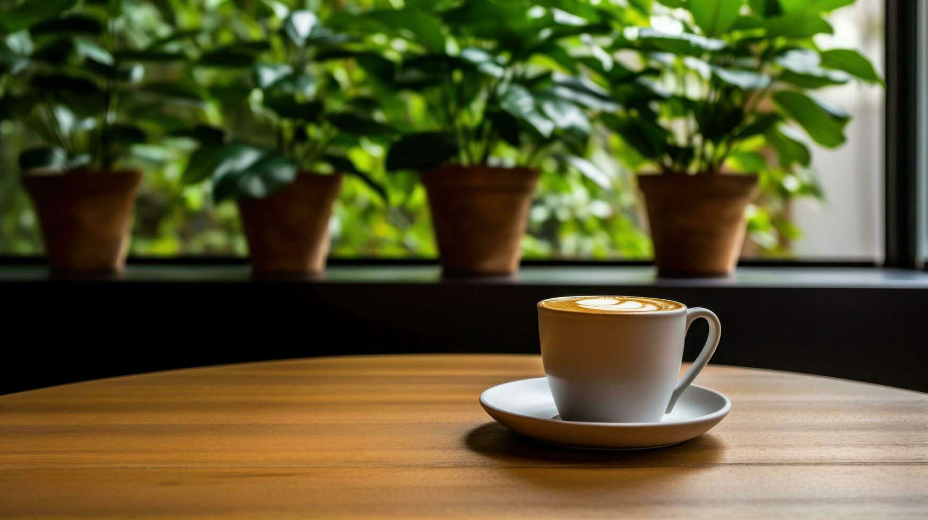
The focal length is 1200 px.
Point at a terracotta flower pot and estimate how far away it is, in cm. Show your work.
Pixel: (697, 221)
Edges: (676, 276), (716, 174)
Apparent size = √((716 - 676)² + (276 - 174)²) = 110 px
Real size ≈ 14.2 cm
Depth = focal length × real size / apparent size = 1200 × 14.2 / 110 = 154.9 cm
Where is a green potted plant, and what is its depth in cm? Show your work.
Pixel: (283, 136)
Edges: (281, 273), (285, 7)
Apparent size = √((285 - 281)² + (273 - 7)²) = 266 px
Real size ≈ 35.3 cm
Depth = focal length × real size / apparent size = 1200 × 35.3 / 266 = 159.2 cm
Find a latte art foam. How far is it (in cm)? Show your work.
Pixel: (610, 304)
Edges: (538, 304), (683, 305)
Apparent size = √((683 - 538)² + (305 - 304)²) = 145 px
Real size ≈ 8.8 cm
Depth = focal length × real size / apparent size = 1200 × 8.8 / 145 = 72.8 cm
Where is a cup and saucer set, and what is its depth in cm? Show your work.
Pixel: (612, 376)
Edges: (480, 397), (708, 361)
Apparent size = √((708 - 480)² + (397 - 361)²) = 231 px
Real size ≈ 13.7 cm
Depth = focal length × real size / apparent size = 1200 × 13.7 / 231 = 71.2 cm
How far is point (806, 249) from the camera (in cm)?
192.3
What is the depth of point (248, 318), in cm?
146.6
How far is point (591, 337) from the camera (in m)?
0.70
